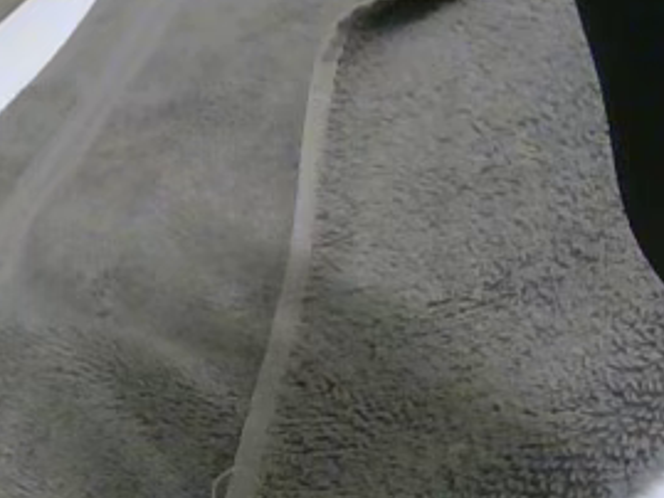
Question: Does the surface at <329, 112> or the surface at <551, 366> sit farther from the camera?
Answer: The surface at <329, 112>

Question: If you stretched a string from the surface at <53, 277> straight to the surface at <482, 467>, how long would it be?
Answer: 6.4 inches

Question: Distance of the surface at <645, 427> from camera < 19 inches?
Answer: Yes

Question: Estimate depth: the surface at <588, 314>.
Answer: 8.6 inches

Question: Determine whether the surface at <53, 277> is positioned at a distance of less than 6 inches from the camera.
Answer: No

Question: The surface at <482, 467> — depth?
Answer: 8.1 inches

